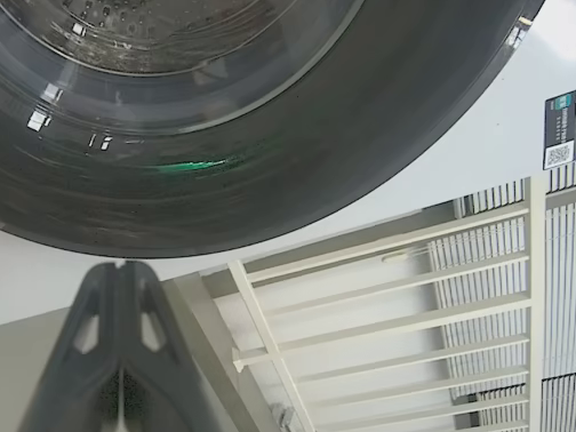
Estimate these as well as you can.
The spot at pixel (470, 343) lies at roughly 81.4 inches from the camera.
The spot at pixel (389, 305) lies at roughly 75.9 inches from the camera.
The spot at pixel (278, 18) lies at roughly 16.6 inches from the camera.
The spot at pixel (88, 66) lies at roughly 16.7 inches from the camera.
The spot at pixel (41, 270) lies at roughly 18.2 inches from the camera.
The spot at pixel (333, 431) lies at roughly 88.4 inches from the camera.
